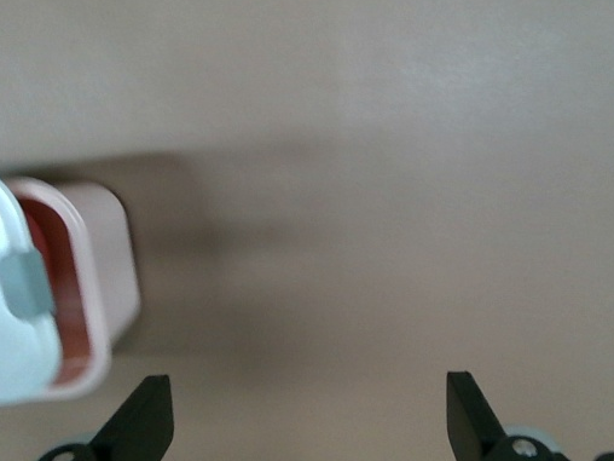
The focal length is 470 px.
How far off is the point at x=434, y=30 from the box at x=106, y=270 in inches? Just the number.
18.0
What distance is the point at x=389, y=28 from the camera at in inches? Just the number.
20.6
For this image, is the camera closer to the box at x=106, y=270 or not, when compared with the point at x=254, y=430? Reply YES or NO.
YES
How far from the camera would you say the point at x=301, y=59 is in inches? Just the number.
21.5
